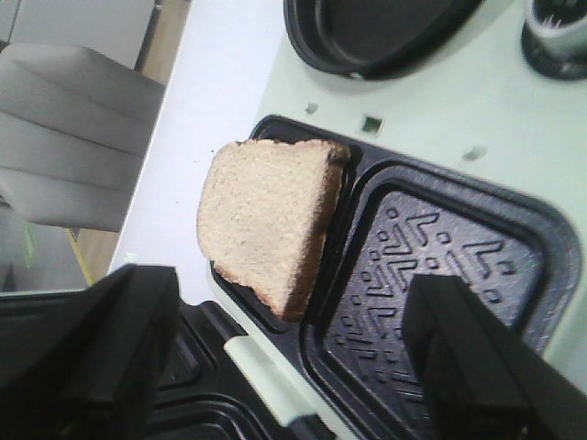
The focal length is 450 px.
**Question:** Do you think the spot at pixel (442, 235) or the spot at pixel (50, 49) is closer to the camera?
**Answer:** spot at pixel (442, 235)

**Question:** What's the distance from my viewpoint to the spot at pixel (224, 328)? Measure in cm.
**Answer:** 31.6

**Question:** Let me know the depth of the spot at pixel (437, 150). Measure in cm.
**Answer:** 22.9

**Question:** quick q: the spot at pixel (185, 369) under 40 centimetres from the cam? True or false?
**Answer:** True

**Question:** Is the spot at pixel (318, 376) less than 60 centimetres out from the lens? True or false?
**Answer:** True

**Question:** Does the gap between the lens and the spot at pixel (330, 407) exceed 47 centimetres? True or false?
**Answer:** False

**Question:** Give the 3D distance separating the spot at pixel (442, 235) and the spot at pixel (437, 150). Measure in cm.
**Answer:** 4.3

